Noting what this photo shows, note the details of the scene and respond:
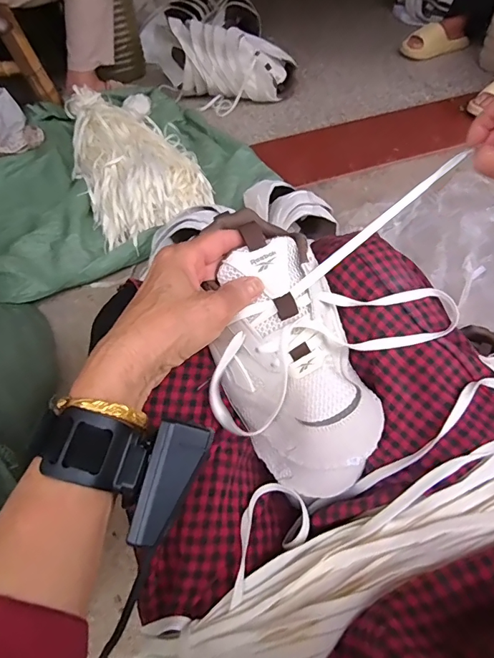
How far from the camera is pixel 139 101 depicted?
3.800ft

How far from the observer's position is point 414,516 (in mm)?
322

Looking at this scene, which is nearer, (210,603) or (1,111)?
(210,603)

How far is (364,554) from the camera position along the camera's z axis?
1.004 feet

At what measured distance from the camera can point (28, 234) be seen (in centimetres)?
89.1

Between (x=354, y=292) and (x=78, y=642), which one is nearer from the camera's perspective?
(x=78, y=642)

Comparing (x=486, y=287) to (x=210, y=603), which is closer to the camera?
(x=210, y=603)

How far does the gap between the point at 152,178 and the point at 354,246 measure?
2.109 feet

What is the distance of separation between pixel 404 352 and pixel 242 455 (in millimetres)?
155

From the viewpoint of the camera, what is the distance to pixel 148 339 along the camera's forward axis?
257mm

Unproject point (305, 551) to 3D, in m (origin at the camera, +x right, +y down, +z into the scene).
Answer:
(0.042, 0.158, 0.319)

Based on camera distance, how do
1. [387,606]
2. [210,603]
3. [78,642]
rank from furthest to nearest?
[210,603] → [387,606] → [78,642]

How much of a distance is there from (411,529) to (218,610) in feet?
0.470

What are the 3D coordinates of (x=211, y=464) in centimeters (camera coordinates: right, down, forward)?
(-2.7, 10.3, 33.9)

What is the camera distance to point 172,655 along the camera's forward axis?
11.66 inches

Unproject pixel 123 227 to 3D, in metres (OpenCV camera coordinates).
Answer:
(-0.264, -0.218, 0.915)

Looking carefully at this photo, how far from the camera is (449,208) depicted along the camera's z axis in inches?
36.68

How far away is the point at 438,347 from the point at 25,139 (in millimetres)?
1178

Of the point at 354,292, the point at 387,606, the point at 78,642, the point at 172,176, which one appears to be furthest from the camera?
the point at 172,176

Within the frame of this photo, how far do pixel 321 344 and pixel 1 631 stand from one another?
9.72 inches

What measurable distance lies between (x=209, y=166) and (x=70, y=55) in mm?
528

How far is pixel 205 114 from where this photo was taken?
1.215 meters

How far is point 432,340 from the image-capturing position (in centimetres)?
35.5
